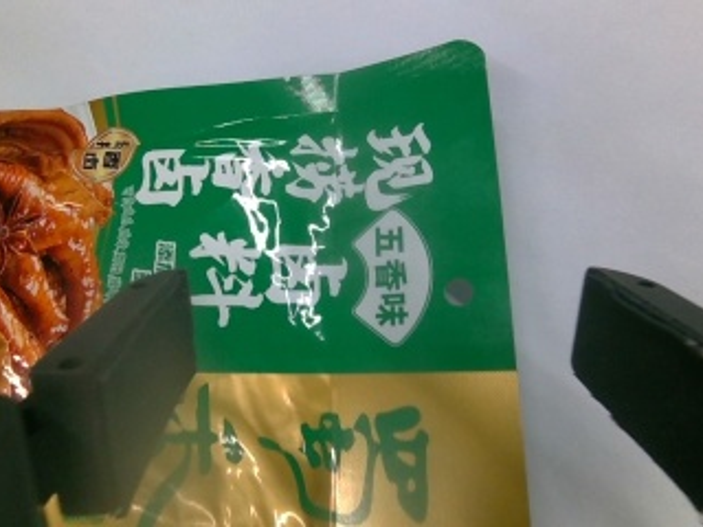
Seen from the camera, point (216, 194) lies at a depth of sixteen centimetres.
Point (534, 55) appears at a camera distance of seventeen centimetres.
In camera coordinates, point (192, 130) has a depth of seventeen centimetres.
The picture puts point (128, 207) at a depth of sixteen centimetres.
